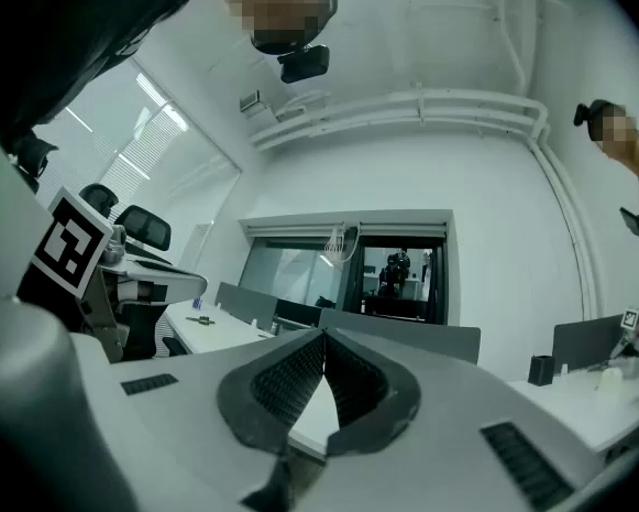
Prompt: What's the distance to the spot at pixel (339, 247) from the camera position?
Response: That's 1408 millimeters.

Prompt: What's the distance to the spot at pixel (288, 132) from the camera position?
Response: That's 1743 millimeters.

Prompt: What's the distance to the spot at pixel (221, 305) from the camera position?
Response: That's 1386 millimeters.

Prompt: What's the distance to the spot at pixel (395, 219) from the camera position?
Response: That's 1216 millimeters.

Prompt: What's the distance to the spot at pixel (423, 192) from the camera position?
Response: That's 1074 millimeters.

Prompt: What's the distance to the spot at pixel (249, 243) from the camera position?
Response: That's 2105 millimeters.

